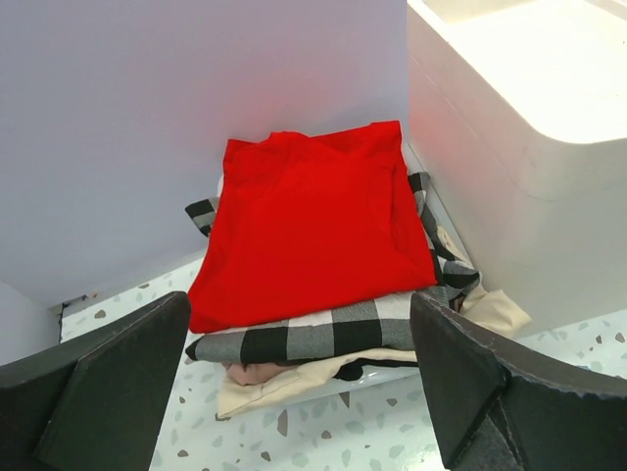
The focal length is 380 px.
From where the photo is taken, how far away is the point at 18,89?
0.399 metres

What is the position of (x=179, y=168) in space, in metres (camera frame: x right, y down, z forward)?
(-0.193, -0.097, 0.525)

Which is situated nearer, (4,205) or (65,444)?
(65,444)

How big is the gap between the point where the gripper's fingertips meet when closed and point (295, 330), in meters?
0.190

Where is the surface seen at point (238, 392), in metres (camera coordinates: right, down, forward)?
(-0.069, 0.132, 0.325)

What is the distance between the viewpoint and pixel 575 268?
1.073 feet

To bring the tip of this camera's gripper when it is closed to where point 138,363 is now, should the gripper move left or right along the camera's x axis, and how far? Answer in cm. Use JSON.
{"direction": "left", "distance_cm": 4.2}

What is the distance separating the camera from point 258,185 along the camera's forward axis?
508 millimetres

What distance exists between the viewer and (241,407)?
1.015ft

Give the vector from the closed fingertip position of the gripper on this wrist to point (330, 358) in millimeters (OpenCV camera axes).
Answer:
(17, 77, 174)

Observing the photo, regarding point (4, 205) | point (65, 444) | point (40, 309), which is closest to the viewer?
point (65, 444)

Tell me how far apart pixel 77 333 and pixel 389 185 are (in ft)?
1.613

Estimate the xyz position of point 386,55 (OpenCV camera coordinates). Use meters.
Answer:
(0.091, -0.250, 0.519)

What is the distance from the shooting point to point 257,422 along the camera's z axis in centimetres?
42.6

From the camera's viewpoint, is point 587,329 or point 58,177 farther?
point 58,177

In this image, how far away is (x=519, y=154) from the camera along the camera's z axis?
0.834 feet

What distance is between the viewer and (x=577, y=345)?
0.408 meters

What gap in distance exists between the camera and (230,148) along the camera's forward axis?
20.53 inches

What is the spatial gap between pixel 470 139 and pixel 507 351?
0.272m

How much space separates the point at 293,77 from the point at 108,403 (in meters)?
0.475

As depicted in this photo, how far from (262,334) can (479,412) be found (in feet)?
0.867

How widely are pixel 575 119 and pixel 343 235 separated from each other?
22.1cm

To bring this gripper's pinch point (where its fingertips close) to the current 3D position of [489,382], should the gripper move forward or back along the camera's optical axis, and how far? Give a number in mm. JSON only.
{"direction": "back", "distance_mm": 66}

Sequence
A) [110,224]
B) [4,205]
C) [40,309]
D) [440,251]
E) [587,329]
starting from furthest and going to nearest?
[40,309] → [110,224] → [4,205] → [587,329] → [440,251]

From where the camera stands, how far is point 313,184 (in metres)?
0.493

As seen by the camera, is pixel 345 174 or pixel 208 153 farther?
pixel 208 153

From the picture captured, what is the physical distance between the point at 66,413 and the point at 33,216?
1.767ft
